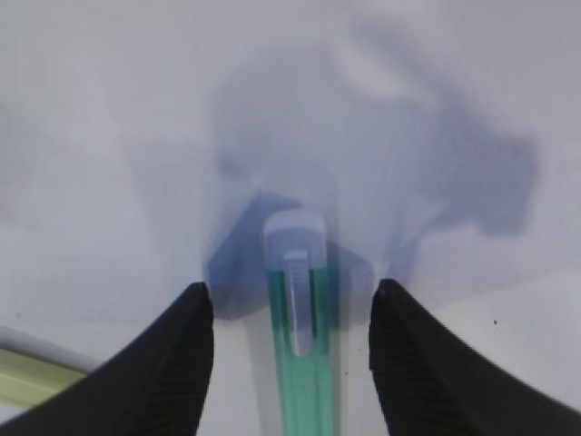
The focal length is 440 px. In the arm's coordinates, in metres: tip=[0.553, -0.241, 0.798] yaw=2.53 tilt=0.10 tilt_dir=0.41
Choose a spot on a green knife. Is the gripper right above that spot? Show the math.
Green knife: pixel (300, 363)
Going straight down, the gripper lands at: (287, 294)
Gap right in the image ≈ 0.004 m
Gap up in the image ≈ -0.016 m
Image right, in the arm's axes = (cos(yaw), sin(yaw)) = (cos(2.53), sin(2.53)) = (-0.819, 0.574)
Image up, in the arm's axes = (-sin(yaw), cos(yaw)) = (-0.574, -0.819)
Move = gap right * image right + gap up * image up = 0.004 * (-0.819, 0.574) + (-0.016) * (-0.574, -0.819) = (0.006, 0.015) m
Goal = tip + move = (0.553, -0.241) + (0.006, 0.015) = (0.559, -0.226) m
Length of the move = sqrt(0.006^2 + 0.015^2) = 0.016 m
Lined up (within 0.02 m)? 0.016 < 0.02, so yes
